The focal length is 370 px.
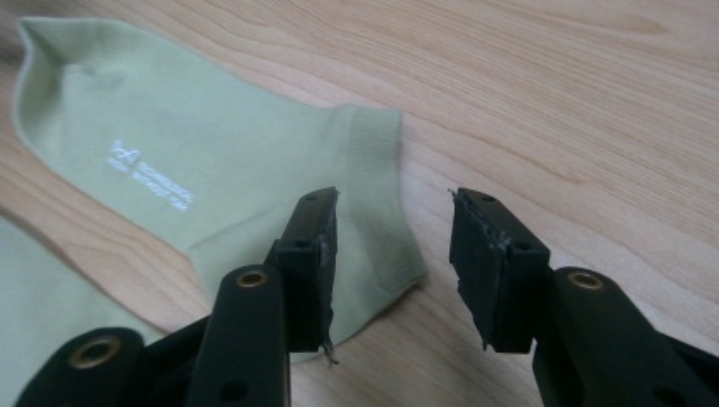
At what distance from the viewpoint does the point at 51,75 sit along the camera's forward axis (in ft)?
0.546

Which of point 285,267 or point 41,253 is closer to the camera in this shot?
point 285,267

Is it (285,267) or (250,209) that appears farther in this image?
(250,209)

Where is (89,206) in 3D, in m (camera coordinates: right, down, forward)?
(-0.106, 0.001, 0.144)

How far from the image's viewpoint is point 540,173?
14.0cm

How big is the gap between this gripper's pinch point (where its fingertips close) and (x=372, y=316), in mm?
32

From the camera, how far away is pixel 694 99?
0.495ft

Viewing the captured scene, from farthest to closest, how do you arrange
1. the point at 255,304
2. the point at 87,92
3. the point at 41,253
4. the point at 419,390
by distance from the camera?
the point at 87,92 > the point at 41,253 > the point at 419,390 > the point at 255,304

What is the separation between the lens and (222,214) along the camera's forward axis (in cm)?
14.0

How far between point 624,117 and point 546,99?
0.031m

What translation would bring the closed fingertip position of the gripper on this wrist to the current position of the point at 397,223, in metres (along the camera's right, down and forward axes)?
(0.005, 0.001, 0.020)

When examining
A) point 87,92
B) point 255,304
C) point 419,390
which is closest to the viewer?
point 255,304

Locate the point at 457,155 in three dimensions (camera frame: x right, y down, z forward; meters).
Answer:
(0.039, -0.019, 0.146)

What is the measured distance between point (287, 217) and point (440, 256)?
0.179 ft

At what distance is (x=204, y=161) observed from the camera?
15.0cm

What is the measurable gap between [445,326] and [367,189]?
55 millimetres

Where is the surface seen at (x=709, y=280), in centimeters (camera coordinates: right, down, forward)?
(11.6, 2.6, 12.1)

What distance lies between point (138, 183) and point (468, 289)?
0.433ft

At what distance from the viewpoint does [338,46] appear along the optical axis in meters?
0.173

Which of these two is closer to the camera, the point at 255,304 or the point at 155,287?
the point at 255,304

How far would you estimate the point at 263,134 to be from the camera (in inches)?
6.07

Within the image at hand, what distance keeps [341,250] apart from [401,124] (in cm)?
6.1

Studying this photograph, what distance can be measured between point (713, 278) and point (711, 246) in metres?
0.012

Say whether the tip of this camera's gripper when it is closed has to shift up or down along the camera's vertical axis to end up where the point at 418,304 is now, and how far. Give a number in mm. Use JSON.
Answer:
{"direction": "down", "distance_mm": 27}

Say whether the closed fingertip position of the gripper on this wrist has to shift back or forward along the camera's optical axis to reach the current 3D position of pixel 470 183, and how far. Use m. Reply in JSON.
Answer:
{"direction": "forward", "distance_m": 0.028}

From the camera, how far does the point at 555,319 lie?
6.4 cm

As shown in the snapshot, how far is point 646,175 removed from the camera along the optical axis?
0.452 feet
